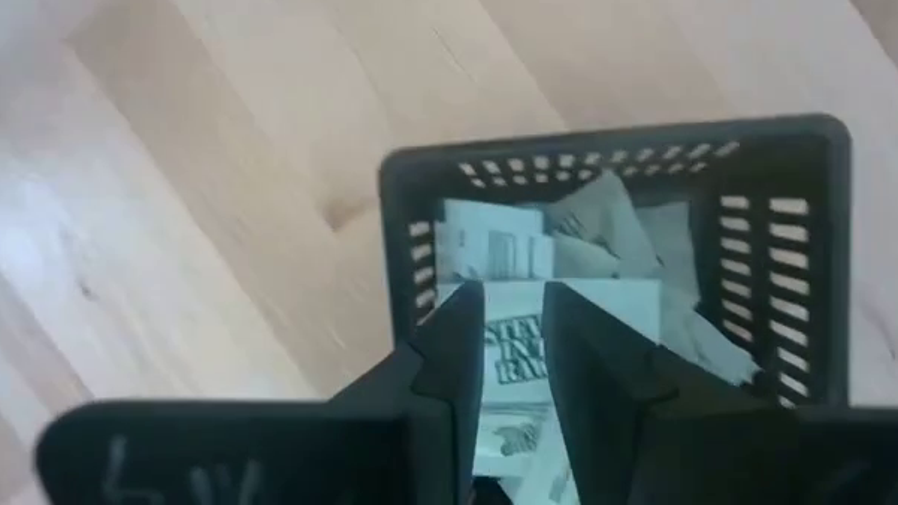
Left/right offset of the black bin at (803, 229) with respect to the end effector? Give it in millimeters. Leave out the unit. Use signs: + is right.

+76

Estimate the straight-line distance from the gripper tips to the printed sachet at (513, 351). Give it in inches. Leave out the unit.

1.2

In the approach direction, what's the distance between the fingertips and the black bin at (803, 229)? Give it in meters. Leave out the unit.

0.020

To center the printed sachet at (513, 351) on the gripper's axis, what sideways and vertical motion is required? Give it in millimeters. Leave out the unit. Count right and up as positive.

+4, -23

